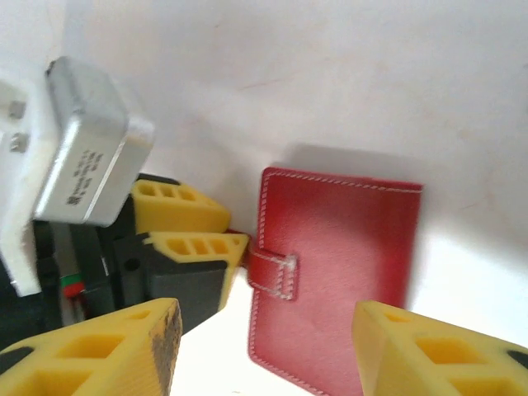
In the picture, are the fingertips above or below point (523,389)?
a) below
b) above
b) above
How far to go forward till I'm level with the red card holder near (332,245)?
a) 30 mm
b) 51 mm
b) 51 mm
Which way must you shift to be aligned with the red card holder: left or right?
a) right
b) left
a) right
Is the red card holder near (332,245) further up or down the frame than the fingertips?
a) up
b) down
a) up
